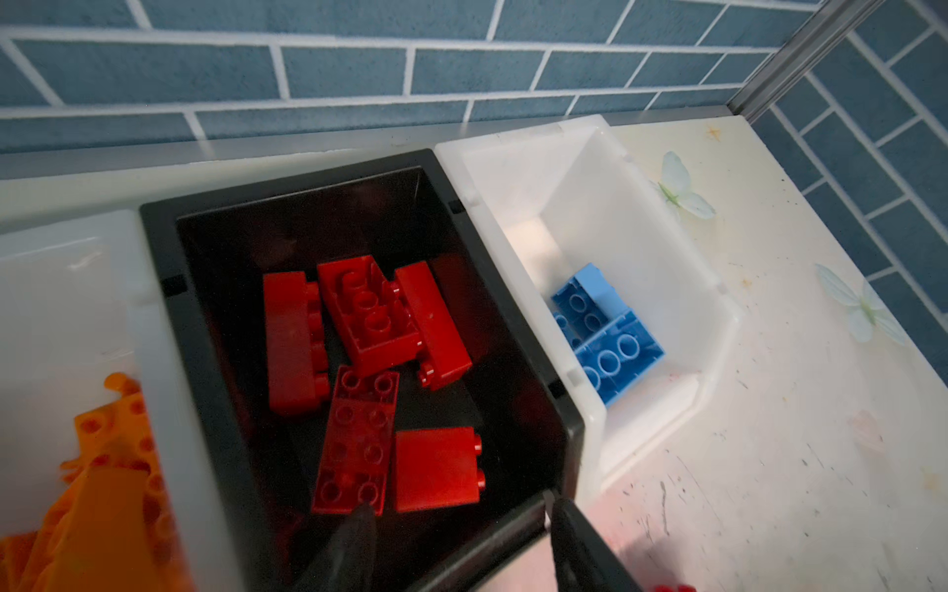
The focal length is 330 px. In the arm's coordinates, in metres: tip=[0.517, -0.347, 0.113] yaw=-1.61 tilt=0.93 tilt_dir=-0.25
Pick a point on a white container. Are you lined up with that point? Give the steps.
White container: pixel (683, 266)
Where the gripper would land if lowered straight down: (426, 496)
Error right in the image ≈ 0.136 m
Error up in the image ≈ 0.109 m
Image right, in the arm's axes = (cos(yaw), sin(yaw)) = (cos(-1.61), sin(-1.61)) = (-0.039, -0.999)
Image up, in the arm's axes = (-sin(yaw), cos(yaw)) = (0.999, -0.039)
Move = error right × image right + error up × image up = 0.136 × (-0.039, -0.999) + 0.109 × (0.999, -0.039) = (0.104, -0.140) m
Target = tip + move = (0.517, -0.347) + (0.104, -0.140) = (0.621, -0.487) m
Length of the move = √(0.104² + (-0.140)²) = 0.174 m
Lined up (within 0.02 m)? 0.174 ≥ 0.02, so no
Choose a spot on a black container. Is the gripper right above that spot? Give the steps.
Black container: pixel (518, 317)
Where the gripper would land if lowered straight down: (426, 496)
Error right in the image ≈ 0.029 m
Error up in the image ≈ 0.065 m
Image right, in the arm's axes = (cos(yaw), sin(yaw)) = (cos(-1.61), sin(-1.61)) = (-0.039, -0.999)
Image up, in the arm's axes = (-sin(yaw), cos(yaw)) = (0.999, -0.039)
Move = error right × image right + error up × image up = 0.029 × (-0.039, -0.999) + 0.065 × (0.999, -0.039) = (0.064, -0.032) m
Target = tip + move = (0.517, -0.347) + (0.064, -0.032) = (0.581, -0.379) m
Length of the move = √(0.064² + (-0.032)²) = 0.072 m
Lined up (within 0.02 m)? 0.072 ≥ 0.02, so no
